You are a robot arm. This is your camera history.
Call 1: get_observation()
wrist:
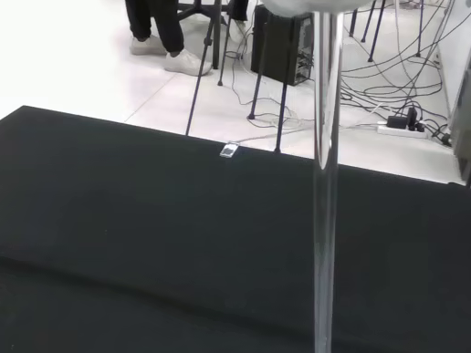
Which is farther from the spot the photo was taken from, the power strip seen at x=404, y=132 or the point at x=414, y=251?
power strip seen at x=404, y=132
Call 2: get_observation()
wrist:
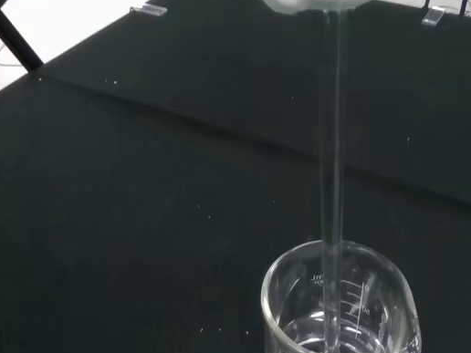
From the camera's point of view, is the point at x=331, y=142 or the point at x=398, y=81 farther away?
point at x=398, y=81
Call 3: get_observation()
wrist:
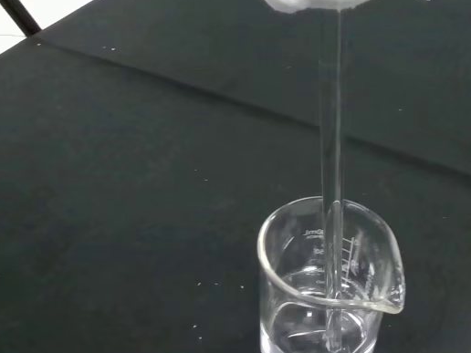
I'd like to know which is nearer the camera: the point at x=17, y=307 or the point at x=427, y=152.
point at x=17, y=307
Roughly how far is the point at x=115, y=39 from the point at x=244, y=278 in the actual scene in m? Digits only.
0.34
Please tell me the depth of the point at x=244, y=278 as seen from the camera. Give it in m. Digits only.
0.37
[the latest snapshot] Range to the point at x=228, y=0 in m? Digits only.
0.67
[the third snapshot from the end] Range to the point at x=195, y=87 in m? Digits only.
2.86
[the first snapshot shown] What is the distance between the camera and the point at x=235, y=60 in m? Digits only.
3.26
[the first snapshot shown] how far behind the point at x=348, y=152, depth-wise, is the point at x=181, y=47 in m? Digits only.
0.55
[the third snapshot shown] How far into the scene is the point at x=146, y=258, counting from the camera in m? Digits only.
0.39
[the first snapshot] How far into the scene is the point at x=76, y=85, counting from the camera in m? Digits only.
2.80
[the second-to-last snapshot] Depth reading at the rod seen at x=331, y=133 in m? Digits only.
0.49
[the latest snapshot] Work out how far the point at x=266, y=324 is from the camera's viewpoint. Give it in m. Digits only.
0.29
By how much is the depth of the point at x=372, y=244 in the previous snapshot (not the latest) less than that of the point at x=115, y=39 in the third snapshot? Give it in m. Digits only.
0.21
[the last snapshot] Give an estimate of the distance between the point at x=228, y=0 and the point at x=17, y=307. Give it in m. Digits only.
0.45
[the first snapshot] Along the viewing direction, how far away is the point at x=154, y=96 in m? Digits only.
2.75
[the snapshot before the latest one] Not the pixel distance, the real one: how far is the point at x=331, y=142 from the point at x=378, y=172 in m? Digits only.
0.05
